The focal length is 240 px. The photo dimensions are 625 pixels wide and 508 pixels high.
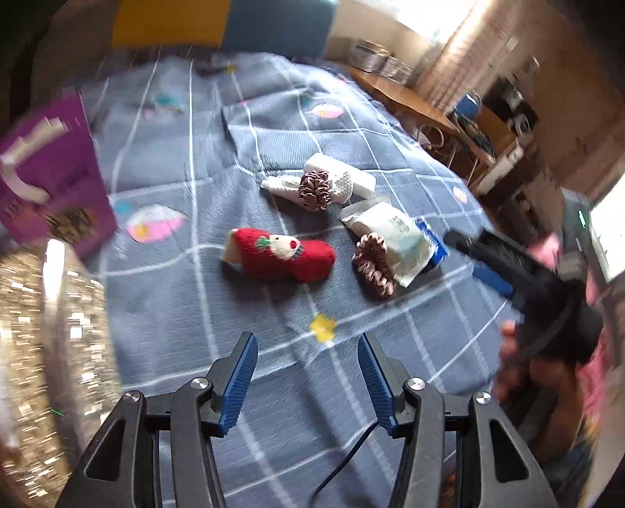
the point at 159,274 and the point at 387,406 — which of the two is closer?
the point at 387,406

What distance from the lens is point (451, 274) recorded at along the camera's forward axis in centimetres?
32.3

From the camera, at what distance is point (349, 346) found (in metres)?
0.219

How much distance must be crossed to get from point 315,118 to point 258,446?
482 mm

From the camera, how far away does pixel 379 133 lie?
1.385ft

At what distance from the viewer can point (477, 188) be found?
164.6 cm

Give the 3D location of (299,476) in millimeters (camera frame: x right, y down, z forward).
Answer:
(-6, 167, 144)

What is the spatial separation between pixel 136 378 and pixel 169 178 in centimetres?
22.5

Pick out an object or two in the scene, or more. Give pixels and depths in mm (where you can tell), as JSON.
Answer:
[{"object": "gold glittery box", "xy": [43, 360]}, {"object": "brown scrunchie", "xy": [374, 264], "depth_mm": 264}, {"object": "purple open box", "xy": [51, 176]}, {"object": "red knitted sock", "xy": [283, 253], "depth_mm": 207}, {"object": "grey checked bedspread", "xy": [195, 188], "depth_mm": 247}]

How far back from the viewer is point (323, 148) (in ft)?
1.162

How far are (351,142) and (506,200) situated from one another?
245.6cm

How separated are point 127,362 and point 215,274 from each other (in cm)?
11.5

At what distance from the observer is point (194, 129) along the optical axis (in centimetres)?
30.5

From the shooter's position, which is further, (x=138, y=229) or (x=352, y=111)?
(x=352, y=111)

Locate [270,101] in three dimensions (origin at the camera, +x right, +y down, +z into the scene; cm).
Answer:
(-6.7, -30.9, 35.0)

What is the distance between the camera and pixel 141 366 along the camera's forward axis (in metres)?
0.149

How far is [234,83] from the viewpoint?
0.385m
